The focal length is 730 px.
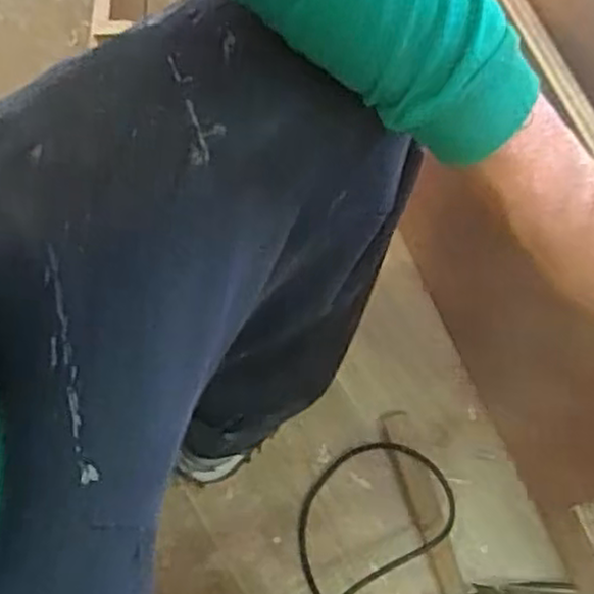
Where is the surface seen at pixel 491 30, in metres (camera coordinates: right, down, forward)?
(0.090, -0.121, 0.338)

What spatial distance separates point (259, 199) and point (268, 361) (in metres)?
0.222

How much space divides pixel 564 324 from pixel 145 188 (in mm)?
344

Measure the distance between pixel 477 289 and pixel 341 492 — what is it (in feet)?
0.846

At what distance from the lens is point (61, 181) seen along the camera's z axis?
40.7 cm

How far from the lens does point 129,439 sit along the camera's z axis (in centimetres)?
37.6

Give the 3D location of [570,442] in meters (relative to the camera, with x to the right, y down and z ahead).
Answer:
(0.241, 0.129, 0.614)

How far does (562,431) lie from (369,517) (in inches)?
9.17

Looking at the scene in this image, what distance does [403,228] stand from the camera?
2.672ft

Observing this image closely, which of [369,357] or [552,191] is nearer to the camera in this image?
[552,191]

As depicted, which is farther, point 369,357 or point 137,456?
point 369,357

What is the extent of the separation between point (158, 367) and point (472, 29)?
22.6cm

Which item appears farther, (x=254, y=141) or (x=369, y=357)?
(x=369, y=357)

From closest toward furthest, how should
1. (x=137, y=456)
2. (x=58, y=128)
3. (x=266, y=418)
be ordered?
(x=137, y=456), (x=58, y=128), (x=266, y=418)

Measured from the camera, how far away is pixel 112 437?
14.80 inches

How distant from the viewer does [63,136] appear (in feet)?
1.360

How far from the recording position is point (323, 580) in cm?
73.2

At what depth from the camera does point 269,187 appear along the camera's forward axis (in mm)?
395

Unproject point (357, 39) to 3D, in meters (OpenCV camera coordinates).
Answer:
(0.028, -0.111, 0.326)

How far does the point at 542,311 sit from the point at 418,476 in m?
0.242

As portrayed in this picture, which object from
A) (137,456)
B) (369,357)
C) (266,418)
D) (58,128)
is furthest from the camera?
(369,357)

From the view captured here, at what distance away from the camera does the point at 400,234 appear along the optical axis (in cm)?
81.9

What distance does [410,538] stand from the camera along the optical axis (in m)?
0.729
